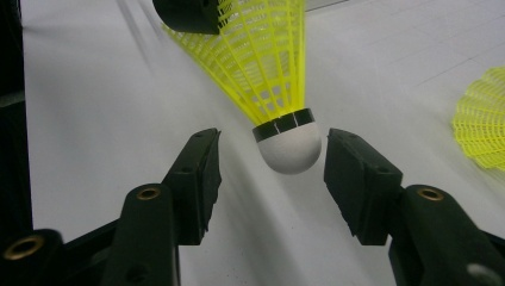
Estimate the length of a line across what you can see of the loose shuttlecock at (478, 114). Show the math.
True size ≈ 5.5 cm
Opposite edges: (478, 79), (478, 165)
Size in the image = 165 − 79 = 86 px
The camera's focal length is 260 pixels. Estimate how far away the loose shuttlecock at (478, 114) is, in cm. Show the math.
Distance = focal length × true size ÷ size in the image = 260 × 5.5 ÷ 86 = 16.6 cm
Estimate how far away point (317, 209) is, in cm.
14.3
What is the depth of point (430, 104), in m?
0.19
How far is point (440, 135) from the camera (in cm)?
17.5
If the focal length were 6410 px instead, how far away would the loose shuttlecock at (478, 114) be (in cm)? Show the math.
Distance = focal length × true size ÷ size in the image = 6410 × 5.5 ÷ 86 = 409.9 cm
